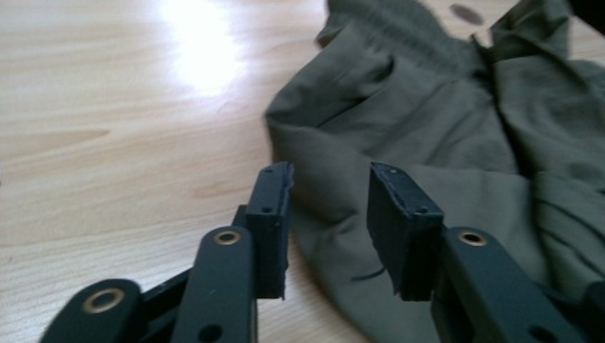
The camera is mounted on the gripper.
Which one is more distant from the lens: point (433, 226) or point (527, 23)?
1) point (527, 23) 2) point (433, 226)
1)
Point (502, 65) is it farther from camera than point (531, 132)?
1) Yes 2) No
1)
In three-dimensional space, how far apart are point (560, 169) and point (527, 23)?
1) 6.9 cm 2) 13.7 cm 3) 27.2 cm
2)
In this photo, does point (570, 259) lie less than 8.1 cm from the point the shot was taken from?
1) Yes 2) No
2)
Can you tell if point (560, 169) is more than 9.3 cm away from the camera?
1) Yes 2) No
1)
Camera distance of point (19, 46)?
1) 41.3 cm 2) 86.5 cm 3) 19.7 cm
3)
Length of the straight line joining point (570, 259) and point (531, 132)?
1) 6.1 cm 2) 9.7 cm 3) 15.5 cm 4) 3.8 cm
2)
